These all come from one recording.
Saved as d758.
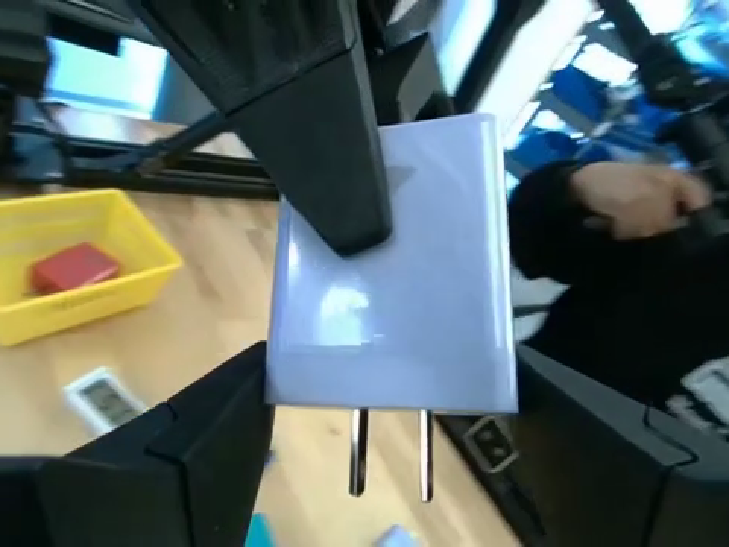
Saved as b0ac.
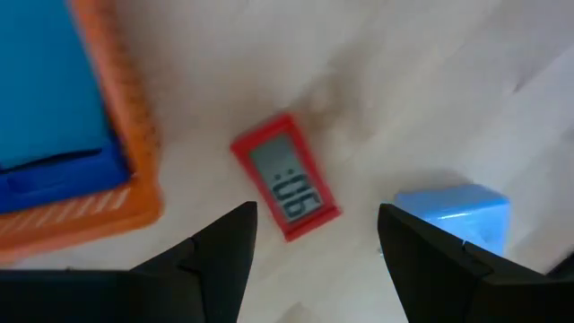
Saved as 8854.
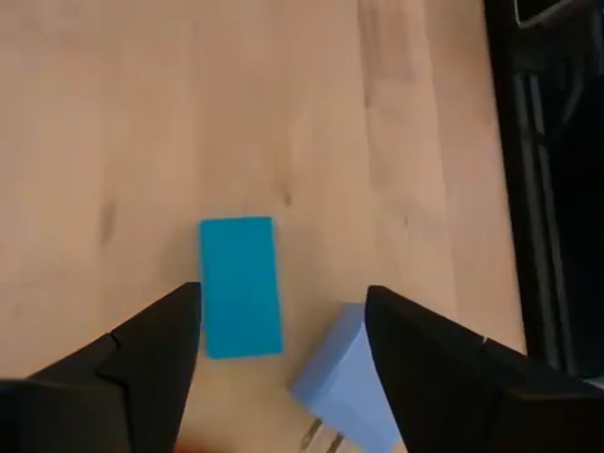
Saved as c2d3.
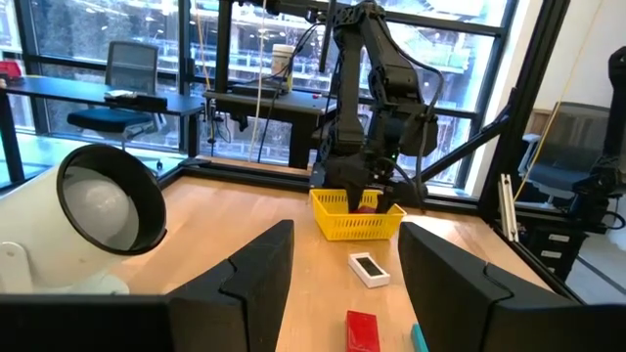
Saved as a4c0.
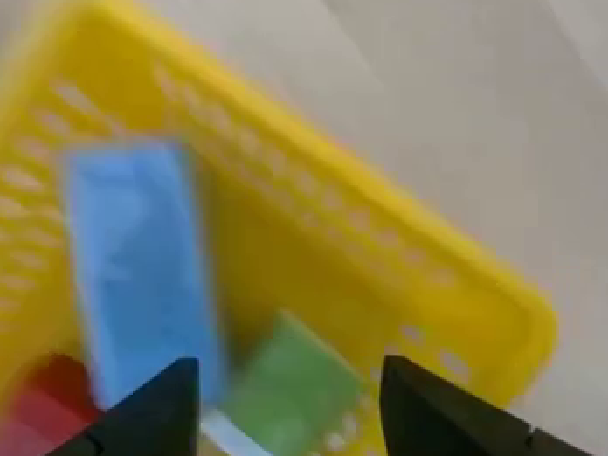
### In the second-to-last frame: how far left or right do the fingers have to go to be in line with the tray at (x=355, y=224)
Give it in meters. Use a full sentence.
Compared with the fingertips, the tray at (x=355, y=224) sits off to the side by 0.055 metres to the right.

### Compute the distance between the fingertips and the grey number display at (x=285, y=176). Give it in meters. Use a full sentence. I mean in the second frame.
From the fingertips, the distance to the grey number display at (x=285, y=176) comes to 0.048 metres.

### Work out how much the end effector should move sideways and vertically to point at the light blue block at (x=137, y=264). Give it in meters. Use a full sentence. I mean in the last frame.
For the TCP to aim directly at the light blue block at (x=137, y=264), the required in-plane correction is 0.032 metres to the left and 0.020 metres up.

